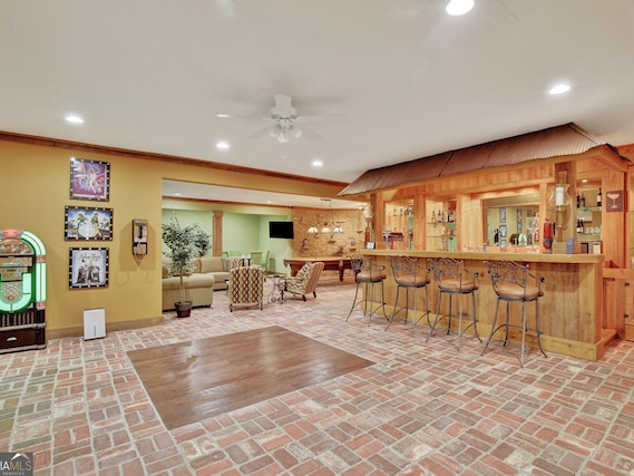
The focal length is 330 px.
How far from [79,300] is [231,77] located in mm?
4142

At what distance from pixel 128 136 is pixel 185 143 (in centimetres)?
73

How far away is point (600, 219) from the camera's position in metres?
4.97

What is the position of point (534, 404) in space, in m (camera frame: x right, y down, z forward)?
(1.83, 1.40, 2.79)

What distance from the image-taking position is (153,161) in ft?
18.3

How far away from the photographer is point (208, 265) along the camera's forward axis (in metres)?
10.00

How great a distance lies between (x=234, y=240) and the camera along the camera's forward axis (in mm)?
14110

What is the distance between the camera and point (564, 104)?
11.2ft

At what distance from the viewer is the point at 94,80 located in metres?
2.98

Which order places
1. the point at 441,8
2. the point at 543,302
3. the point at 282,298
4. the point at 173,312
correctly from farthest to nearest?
the point at 282,298, the point at 173,312, the point at 543,302, the point at 441,8

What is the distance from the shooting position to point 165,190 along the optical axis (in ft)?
28.9

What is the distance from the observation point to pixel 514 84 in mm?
3004

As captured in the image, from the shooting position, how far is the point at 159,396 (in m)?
3.01

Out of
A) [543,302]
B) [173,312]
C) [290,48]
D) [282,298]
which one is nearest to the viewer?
[290,48]

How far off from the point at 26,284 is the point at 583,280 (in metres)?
6.84

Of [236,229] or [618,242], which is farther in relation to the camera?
[236,229]

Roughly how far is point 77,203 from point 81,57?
3.03 metres

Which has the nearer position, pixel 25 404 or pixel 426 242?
pixel 25 404

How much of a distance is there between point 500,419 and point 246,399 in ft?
6.80

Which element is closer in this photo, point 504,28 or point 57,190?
point 504,28

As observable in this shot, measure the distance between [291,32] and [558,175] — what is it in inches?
152

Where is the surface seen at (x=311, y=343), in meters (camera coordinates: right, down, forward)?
(-0.08, 1.45, 4.53)

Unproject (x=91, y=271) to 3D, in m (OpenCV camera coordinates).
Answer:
(-3.40, 0.51, 5.02)
